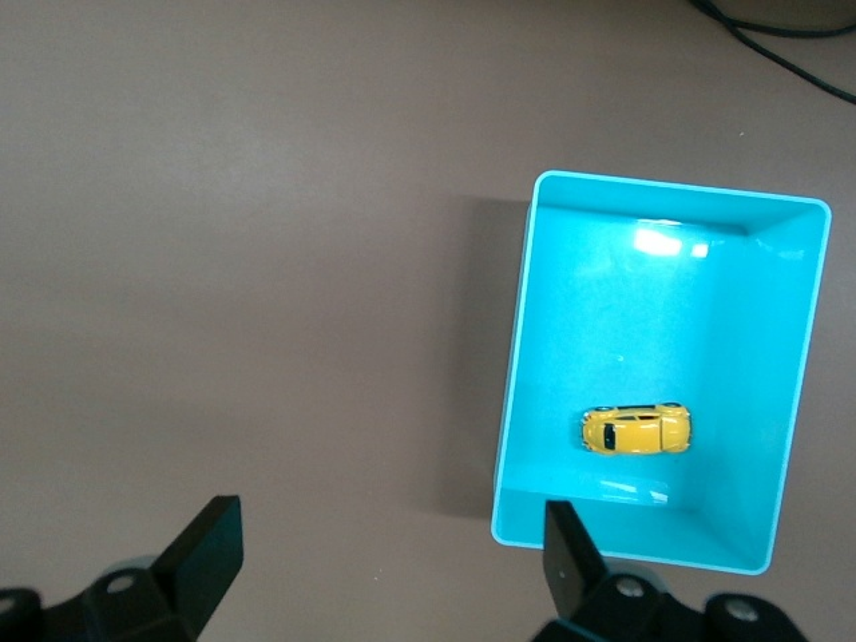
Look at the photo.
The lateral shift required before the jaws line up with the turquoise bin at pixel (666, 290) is twenty-five centimetres to the right.
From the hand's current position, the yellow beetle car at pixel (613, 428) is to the right.
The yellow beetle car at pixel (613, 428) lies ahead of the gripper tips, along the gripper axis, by thirty-two centimetres.
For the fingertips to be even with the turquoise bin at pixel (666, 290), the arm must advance thirty-five centimetres.
